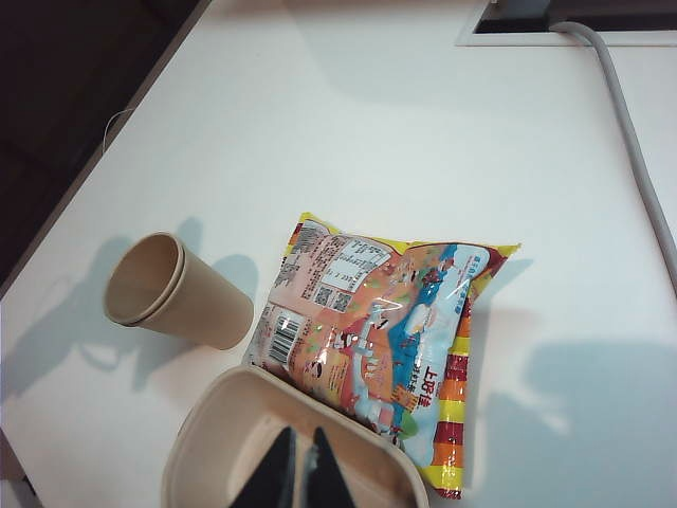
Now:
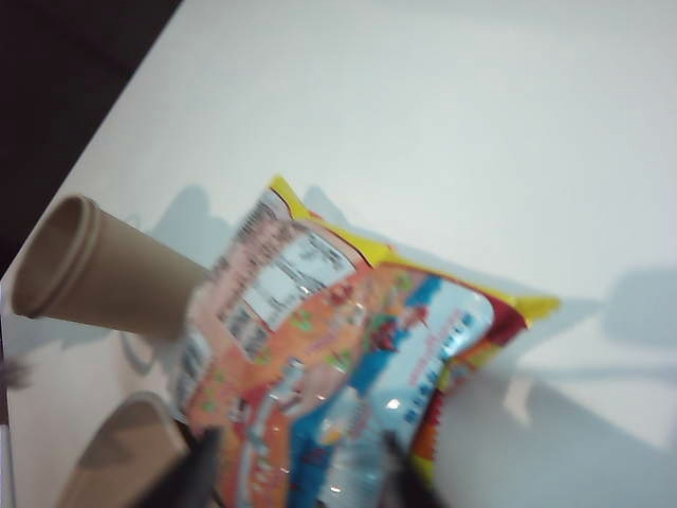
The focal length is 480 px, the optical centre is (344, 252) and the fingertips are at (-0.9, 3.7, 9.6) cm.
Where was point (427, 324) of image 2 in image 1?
[455, 265]
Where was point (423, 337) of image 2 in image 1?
[455, 271]
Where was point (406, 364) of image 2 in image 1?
[450, 285]
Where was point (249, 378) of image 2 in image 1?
[345, 320]
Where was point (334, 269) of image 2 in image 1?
[379, 256]
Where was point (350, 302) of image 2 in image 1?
[397, 271]
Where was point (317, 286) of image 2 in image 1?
[373, 265]
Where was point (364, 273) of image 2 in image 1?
[396, 258]
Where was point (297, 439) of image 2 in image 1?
[393, 338]
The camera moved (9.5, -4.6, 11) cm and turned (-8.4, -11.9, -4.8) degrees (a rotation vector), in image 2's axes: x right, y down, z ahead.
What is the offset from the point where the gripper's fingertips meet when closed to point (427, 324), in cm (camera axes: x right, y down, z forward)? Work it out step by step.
Match in image 1: (455, 265)
Lens distortion: small
With the camera's turn undone = (455, 265) rotated by (8.4, 11.9, 4.8) degrees = (569, 207)
Disparity in x = 569 - 427 = 142 px
Pixels from centre = 569 - 344 = 225 px
Depth = (focal length * move right - pixels from centre * move ahead) / disparity = (480 * 9.5 - 225 * 11) / 142 = (4560 - 2475) / 142 = 2085 / 142 = 14.7 cm
Right of the camera = (x - centre x) * depth / focal length = (427 - 344) * 14.7 / 480 = 2.5 cm
Down from the camera = (y - centre y) * depth / focal length = (324 - 252) * 14.7 / 480 = 2.2 cm
From the fingertips = (right, down, depth) - fingertips = (2.5, 2.2, 14.7) - (-0.9, 3.7, 9.6) = (3.4, -1.5, 5.1) cm
Would the fingertips close on that exact spot? no
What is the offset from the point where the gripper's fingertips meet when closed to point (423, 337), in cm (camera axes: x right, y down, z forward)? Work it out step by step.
Match in image 1: (455, 271)
Lens distortion: small
With the camera's turn undone = (455, 271) rotated by (8.4, 11.9, 4.8) degrees = (569, 213)
Disparity in x = 569 - 423 = 146 px
Pixels from centre = 569 - 344 = 225 px
Depth = (focal length * move right - pixels from centre * move ahead) / disparity = (480 * 9.5 - 225 * 11) / 146 = (4560 - 2475) / 146 = 2085 / 146 = 14.3 cm
Right of the camera = (x - centre x) * depth / focal length = (423 - 344) * 14.3 / 480 = 2.4 cm
Down from the camera = (y - centre y) * depth / focal length = (337 - 252) * 14.3 / 480 = 2.5 cm
From the fingertips = (right, down, depth) - fingertips = (2.4, 2.5, 14.3) - (-0.9, 3.7, 9.6) = (3.3, -1.2, 4.7) cm
Would the fingertips close on that exact spot? no
